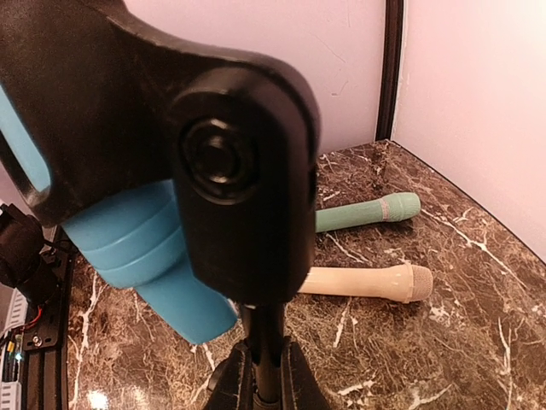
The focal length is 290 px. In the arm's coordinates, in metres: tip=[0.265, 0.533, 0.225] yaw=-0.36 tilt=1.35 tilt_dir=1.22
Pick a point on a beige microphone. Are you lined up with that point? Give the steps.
Beige microphone: pixel (406, 282)
Spot straight below the gripper: (266, 354)
Offset right in the image ≈ 0.153 m
Offset up in the image ≈ 0.142 m
Image right, in the arm's axes = (cos(yaw), sin(yaw)) = (cos(-0.36), sin(-0.36)) = (0.936, -0.352)
Image up, in the arm's axes = (-sin(yaw), cos(yaw)) = (0.352, 0.936)
Move = offset right · image right + offset up · image up = 0.153 · (0.936, -0.352) + 0.142 · (0.352, 0.936) = (0.193, 0.079) m
Target = tip + move = (0.265, 0.533) + (0.193, 0.079) = (0.458, 0.612) m
Length of the move = √(0.193² + 0.079²) = 0.209 m
Lined up (within 0.02 m)? 0.209 ≥ 0.02, so no
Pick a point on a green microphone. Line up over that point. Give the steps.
Green microphone: pixel (398, 207)
Spot straight below the gripper: (266, 354)
Offset right in the image ≈ 0.192 m
Offset up in the image ≈ 0.282 m
Image right, in the arm's axes = (cos(yaw), sin(yaw)) = (cos(-0.36), sin(-0.36)) = (0.936, -0.352)
Image up, in the arm's axes = (-sin(yaw), cos(yaw)) = (0.352, 0.936)
Move = offset right · image right + offset up · image up = 0.192 · (0.936, -0.352) + 0.282 · (0.352, 0.936) = (0.279, 0.196) m
Target = tip + move = (0.265, 0.533) + (0.279, 0.196) = (0.544, 0.729) m
Length of the move = √(0.279² + 0.196²) = 0.341 m
Already lined up (within 0.02 m)? 0.341 ≥ 0.02, so no
